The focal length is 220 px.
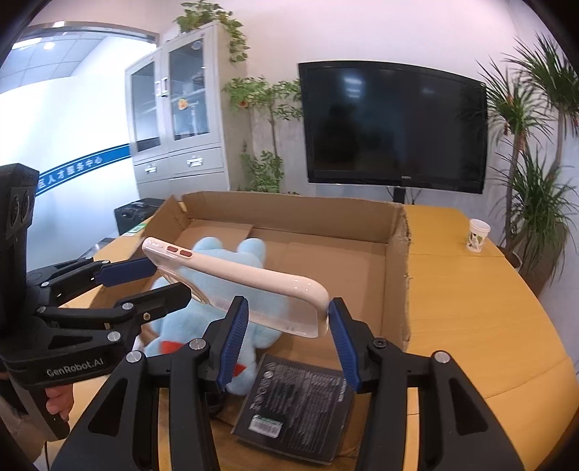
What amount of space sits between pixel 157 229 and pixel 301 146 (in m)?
1.14

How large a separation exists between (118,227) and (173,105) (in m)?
0.84

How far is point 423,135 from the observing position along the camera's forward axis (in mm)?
1001

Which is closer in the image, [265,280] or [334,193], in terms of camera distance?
[265,280]

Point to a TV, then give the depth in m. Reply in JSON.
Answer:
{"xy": [394, 127], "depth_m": 1.028}

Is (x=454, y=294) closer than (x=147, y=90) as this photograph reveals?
Yes

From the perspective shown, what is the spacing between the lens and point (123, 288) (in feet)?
1.12

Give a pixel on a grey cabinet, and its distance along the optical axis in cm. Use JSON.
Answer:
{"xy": [177, 119], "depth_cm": 111.6}

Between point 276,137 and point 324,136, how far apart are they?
355 mm

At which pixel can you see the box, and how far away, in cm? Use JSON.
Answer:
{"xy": [396, 275], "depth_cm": 26.8}

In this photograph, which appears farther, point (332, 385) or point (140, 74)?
point (140, 74)

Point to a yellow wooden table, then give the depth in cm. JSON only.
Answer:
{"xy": [470, 308], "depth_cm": 32.8}

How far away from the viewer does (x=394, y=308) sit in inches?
9.35

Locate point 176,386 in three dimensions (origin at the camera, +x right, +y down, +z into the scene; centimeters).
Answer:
(-3.4, 4.6, 5.2)

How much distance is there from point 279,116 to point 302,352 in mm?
1362

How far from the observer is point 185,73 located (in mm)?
963

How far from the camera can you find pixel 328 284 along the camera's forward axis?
33.5 centimetres

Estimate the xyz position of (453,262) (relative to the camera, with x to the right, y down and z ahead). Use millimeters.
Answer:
(443, 62, 464)

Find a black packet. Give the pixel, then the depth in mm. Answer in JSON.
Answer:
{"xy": [293, 395], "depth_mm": 182}

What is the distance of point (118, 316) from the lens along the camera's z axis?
0.276ft

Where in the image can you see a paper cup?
(477,235)

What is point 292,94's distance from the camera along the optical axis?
1160 mm

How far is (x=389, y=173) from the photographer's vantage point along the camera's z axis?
3.765 feet
